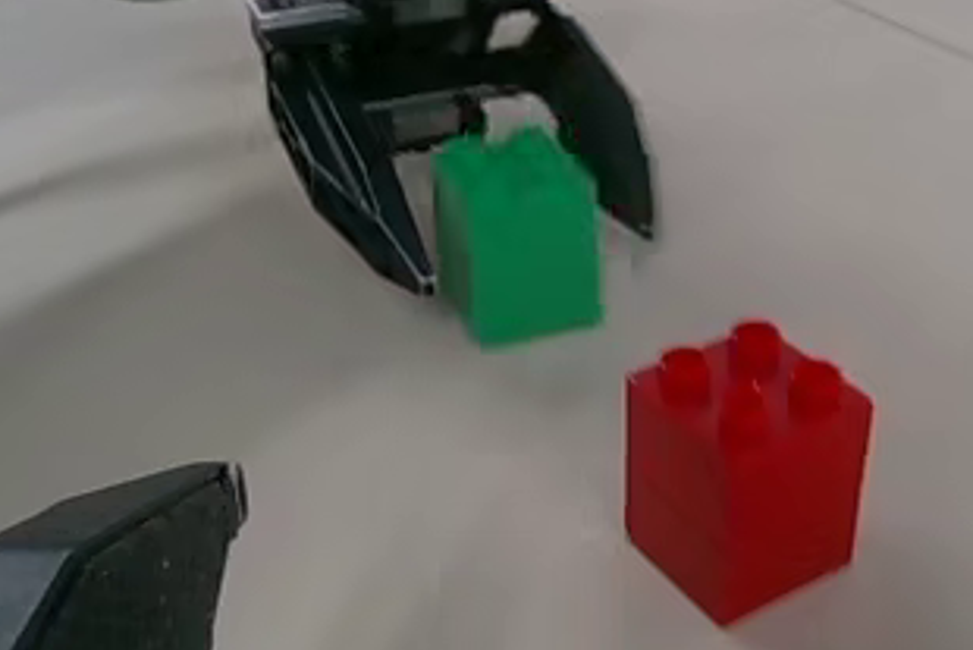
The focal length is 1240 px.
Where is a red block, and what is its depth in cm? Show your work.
Pixel: (745, 434)
Endpoints: (745, 614), (752, 322)
Apparent span = sqrt((752 - 745)^2 + (614 - 322)^2) = 292 px
Physical span ≈ 5.1 cm
Distance = focal length * physical span / apparent span = 1240 * 5.1 / 292 = 21.7 cm
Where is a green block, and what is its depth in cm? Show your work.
Pixel: (516, 199)
Endpoints: (506, 138), (528, 338)
Apparent span = sqrt((528 - 506)^2 + (338 - 138)^2) = 201 px
Physical span ≈ 4.6 cm
Distance = focal length * physical span / apparent span = 1240 * 4.6 / 201 = 28.4 cm
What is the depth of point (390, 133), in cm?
31.7
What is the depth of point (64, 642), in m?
0.070
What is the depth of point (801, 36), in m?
0.470
